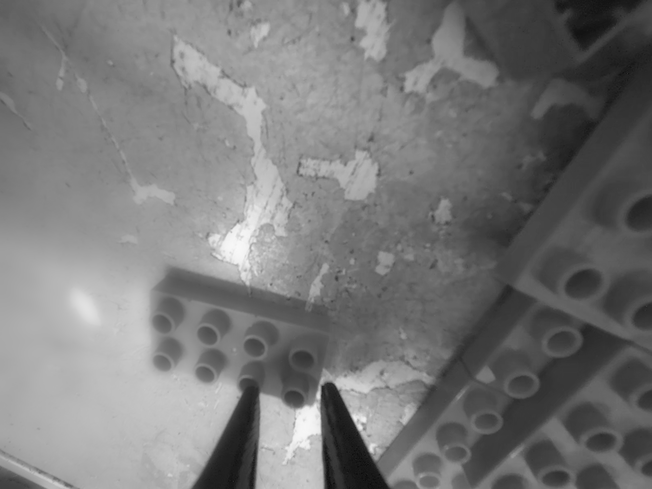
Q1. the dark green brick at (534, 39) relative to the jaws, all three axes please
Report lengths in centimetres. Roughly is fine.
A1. Right 5 cm, up 10 cm, forward 0 cm

